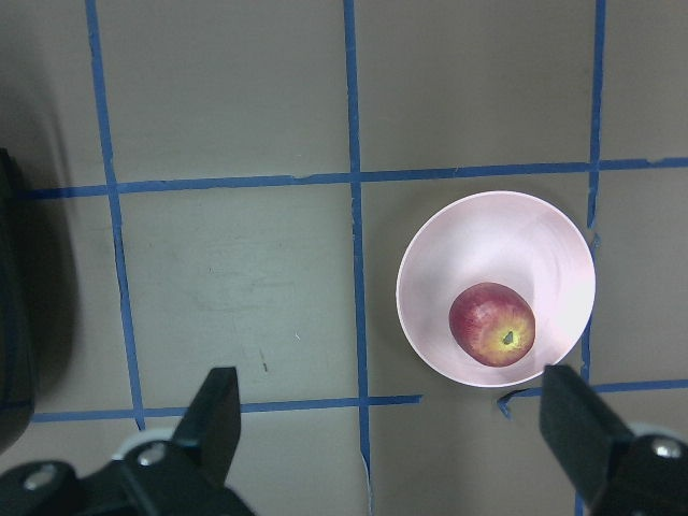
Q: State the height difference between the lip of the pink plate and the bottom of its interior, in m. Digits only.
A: 0.023
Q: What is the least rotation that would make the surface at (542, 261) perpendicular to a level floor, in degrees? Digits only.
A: 82
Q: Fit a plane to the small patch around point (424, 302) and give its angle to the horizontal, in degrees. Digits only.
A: 16
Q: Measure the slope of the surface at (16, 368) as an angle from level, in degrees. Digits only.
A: 72
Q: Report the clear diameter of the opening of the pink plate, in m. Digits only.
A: 0.187
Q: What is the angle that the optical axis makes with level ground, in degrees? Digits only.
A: 80
